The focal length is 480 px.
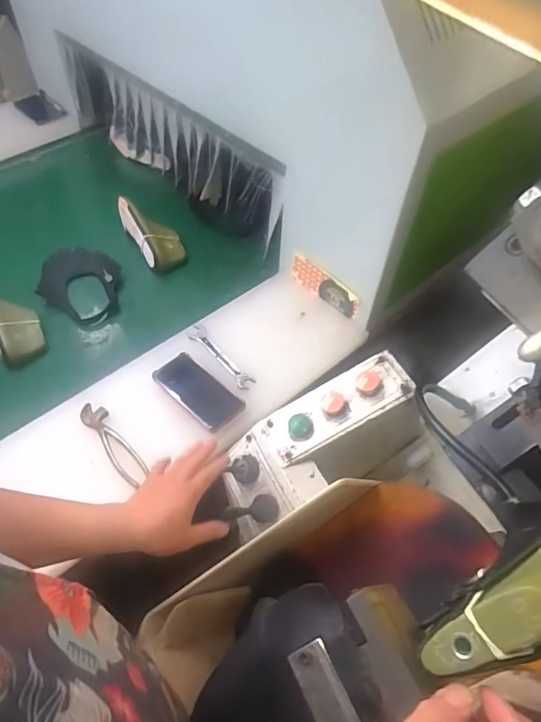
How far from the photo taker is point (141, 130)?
117.1 cm

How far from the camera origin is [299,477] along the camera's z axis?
27.29 inches

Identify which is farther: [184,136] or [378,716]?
[184,136]

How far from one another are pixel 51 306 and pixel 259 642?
0.85m

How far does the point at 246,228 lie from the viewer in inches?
46.58

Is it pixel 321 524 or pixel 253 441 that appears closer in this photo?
pixel 321 524

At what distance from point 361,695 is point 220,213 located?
3.389 feet

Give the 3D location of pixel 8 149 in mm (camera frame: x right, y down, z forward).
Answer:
(-766, -612, 1398)

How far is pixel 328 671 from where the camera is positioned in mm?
327

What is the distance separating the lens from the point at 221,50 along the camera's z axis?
1.21 meters

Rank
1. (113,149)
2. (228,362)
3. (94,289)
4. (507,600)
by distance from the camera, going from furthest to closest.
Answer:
(113,149) > (94,289) > (228,362) > (507,600)

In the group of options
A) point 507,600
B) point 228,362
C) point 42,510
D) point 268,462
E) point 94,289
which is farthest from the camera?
point 94,289

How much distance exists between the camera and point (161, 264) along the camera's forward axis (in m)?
1.09

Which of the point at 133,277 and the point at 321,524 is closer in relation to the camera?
the point at 321,524

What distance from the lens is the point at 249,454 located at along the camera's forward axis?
74.8 cm

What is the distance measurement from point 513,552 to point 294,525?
0.28 metres

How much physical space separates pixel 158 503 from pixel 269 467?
19.4 centimetres

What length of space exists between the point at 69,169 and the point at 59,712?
4.634 feet

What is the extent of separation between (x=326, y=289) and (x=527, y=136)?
0.39m

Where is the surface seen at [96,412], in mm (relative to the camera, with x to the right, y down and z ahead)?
(-294, 88, 783)

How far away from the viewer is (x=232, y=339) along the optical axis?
2.990 feet

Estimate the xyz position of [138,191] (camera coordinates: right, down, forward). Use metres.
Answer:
(-0.358, -0.449, 1.296)

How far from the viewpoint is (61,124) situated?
4.599ft
